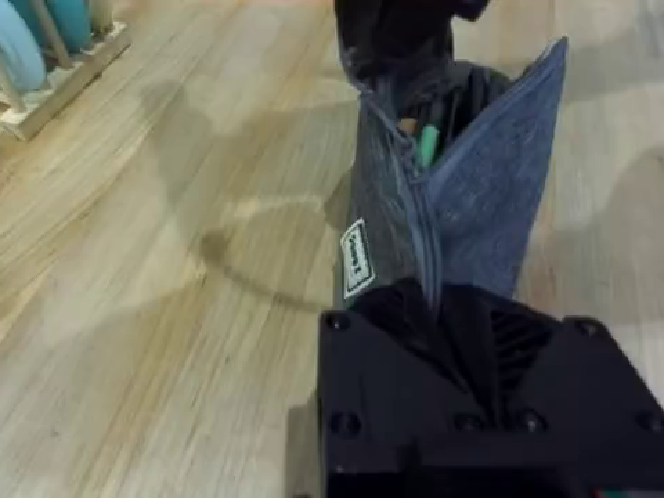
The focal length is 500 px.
A string stretched from the surface at (468, 29) to the surface at (383, 388) would measure 41.1 cm.
The surface at (534, 393) sits 11.5 cm from the camera.
The distance between the lens and the surface at (43, 69) is 30.8 cm.
